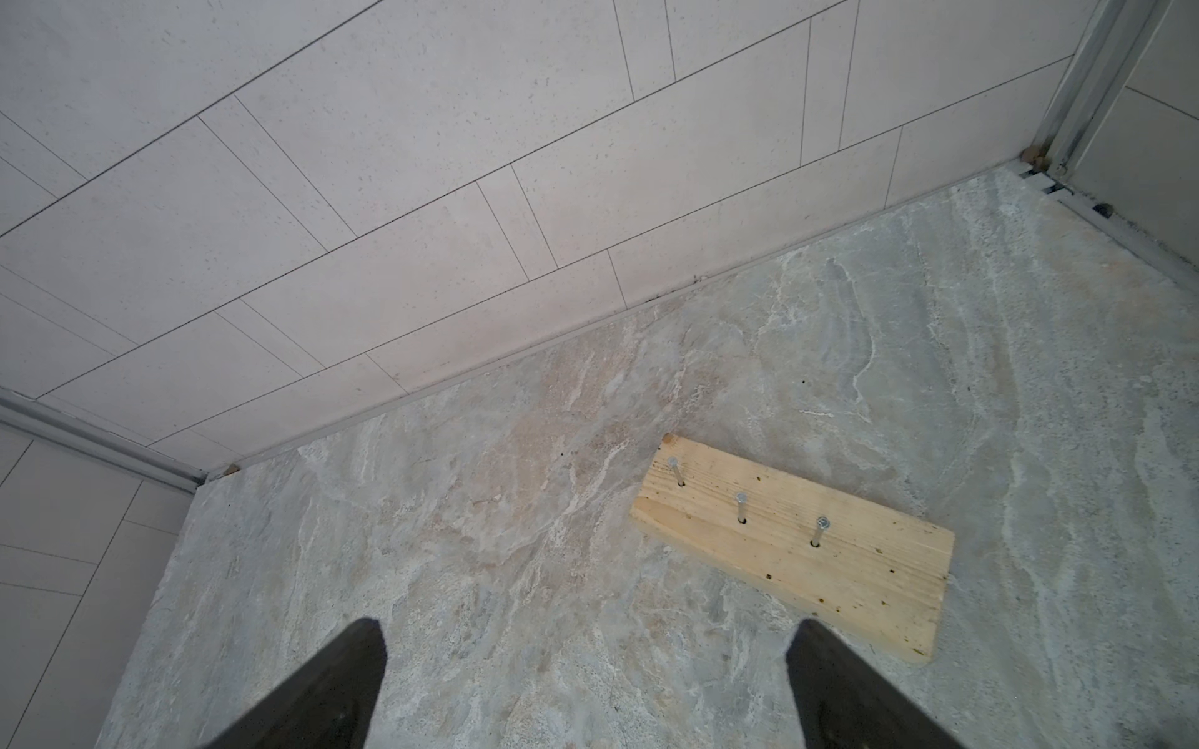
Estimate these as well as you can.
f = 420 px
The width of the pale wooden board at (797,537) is 8.4 centimeters.
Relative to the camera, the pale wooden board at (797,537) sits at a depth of 30.8 centimeters.
